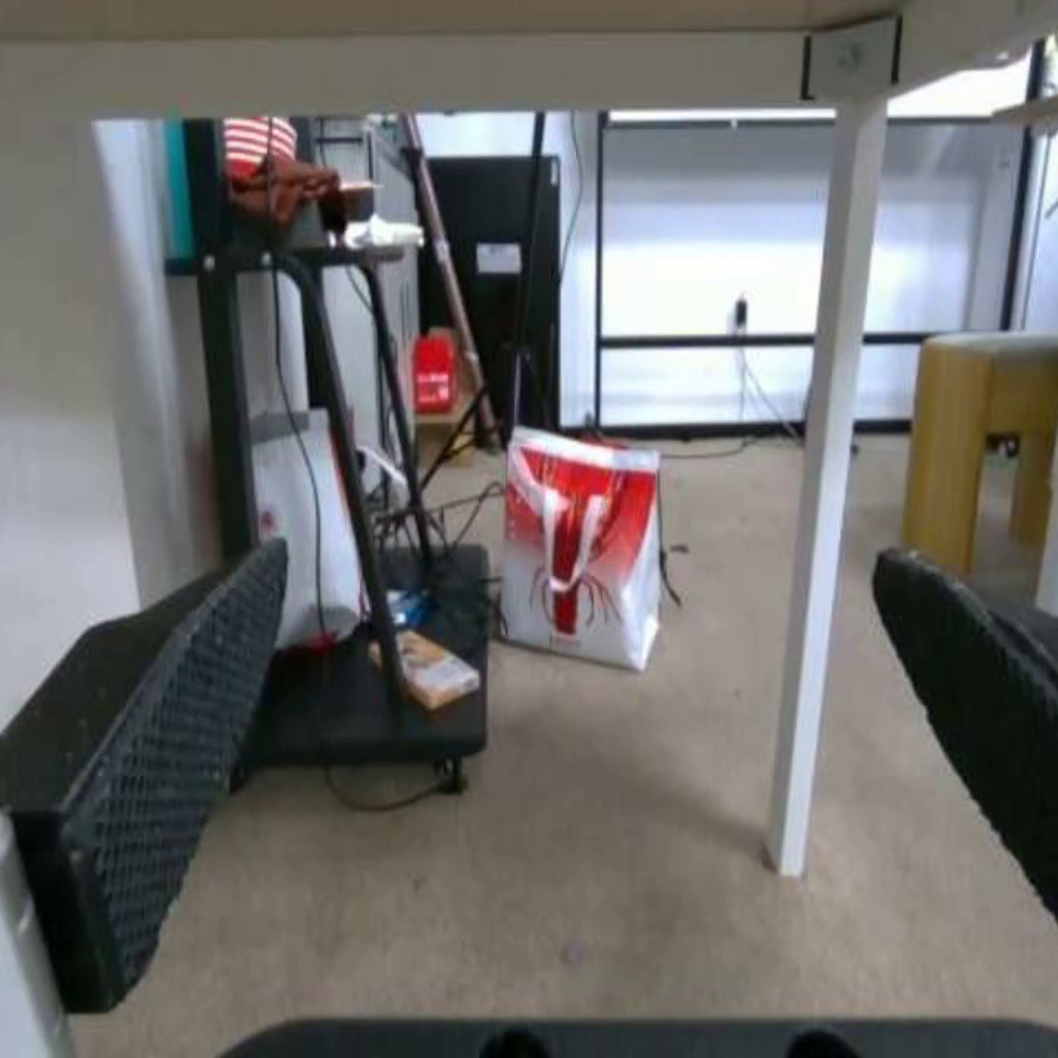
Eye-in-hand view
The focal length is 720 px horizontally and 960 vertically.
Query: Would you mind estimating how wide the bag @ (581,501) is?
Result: approx. 29.3 cm
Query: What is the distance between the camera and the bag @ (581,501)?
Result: approx. 132.5 cm
